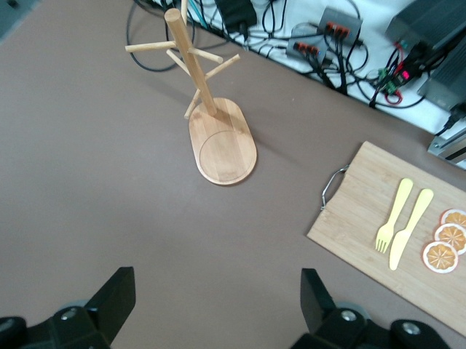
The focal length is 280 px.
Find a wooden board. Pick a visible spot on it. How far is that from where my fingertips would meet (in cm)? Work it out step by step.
Where the fingertips would meet: pixel (217, 284), depth ≈ 16.4 cm
Wooden board: pixel (345, 228), depth ≈ 55.2 cm
Forward = object depth − fingertip depth = 55.2 − 16.4 = 38.8 cm
Right of the fingertips ≈ 22.7 cm
Down from the fingertips ≈ 3.8 cm
Straight-line distance = √(forward² + right² + down²) = √(38.8² + 22.7² + 3.8²) = 45.1 cm
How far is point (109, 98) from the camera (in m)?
0.727
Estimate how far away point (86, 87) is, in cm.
74.6
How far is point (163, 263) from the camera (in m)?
0.592
